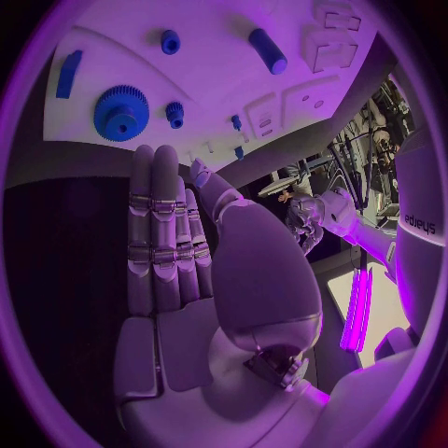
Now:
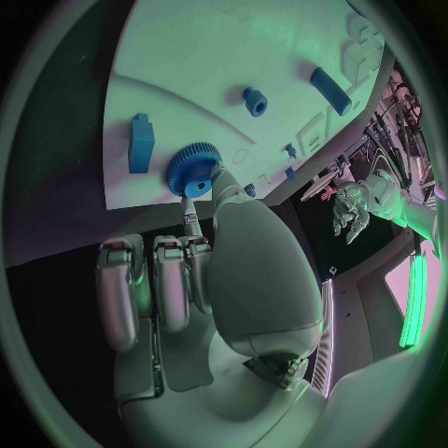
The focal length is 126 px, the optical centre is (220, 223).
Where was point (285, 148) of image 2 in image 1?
[230, 119]
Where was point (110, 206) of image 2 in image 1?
[46, 138]
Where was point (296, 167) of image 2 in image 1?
[247, 149]
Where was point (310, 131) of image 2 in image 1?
[259, 107]
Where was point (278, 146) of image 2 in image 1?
[222, 113]
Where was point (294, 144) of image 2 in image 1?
[241, 118]
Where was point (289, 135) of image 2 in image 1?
[234, 105]
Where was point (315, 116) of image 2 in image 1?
[266, 94]
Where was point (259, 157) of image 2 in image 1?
[198, 118]
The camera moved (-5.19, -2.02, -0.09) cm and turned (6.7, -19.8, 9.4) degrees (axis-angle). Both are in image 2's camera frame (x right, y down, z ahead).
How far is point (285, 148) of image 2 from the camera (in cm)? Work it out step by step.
In image 1: (230, 119)
Lens distortion: too large to triangulate
Depth by eye: about 18.3 cm
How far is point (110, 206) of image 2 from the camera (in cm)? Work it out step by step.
In image 1: (46, 138)
Lens distortion: too large to triangulate
Depth by eye: about 10.5 cm
